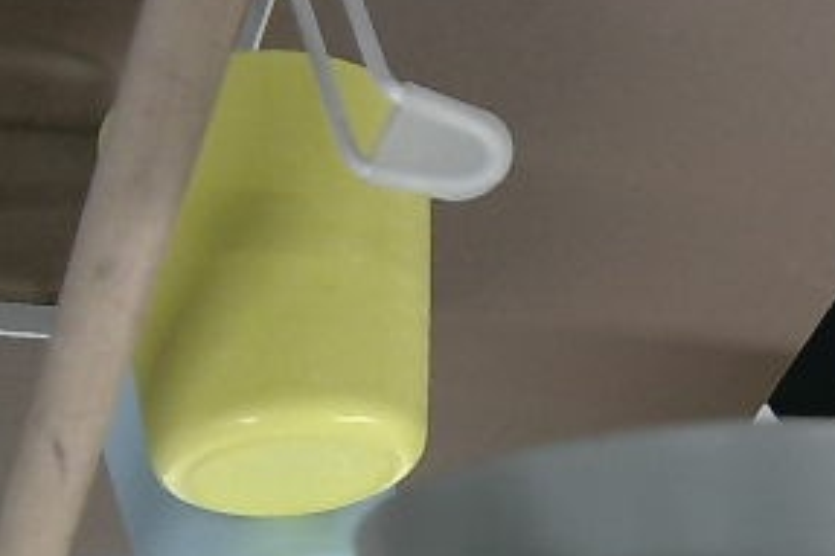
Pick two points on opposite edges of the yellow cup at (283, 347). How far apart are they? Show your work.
True size ~ 9.9 cm
Edges: (283, 53), (283, 513)
Size in the image = 513 - 53 = 460 px
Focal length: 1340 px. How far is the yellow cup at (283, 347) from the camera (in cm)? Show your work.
Distance = focal length * true size / size in the image = 1340 * 9.9 / 460 = 28.8 cm
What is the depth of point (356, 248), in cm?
27.9
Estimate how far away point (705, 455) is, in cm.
12.5
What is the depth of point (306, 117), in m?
0.28
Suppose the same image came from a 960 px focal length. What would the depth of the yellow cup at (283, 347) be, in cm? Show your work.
Distance = focal length * true size / size in the image = 960 * 9.9 / 460 = 20.7 cm
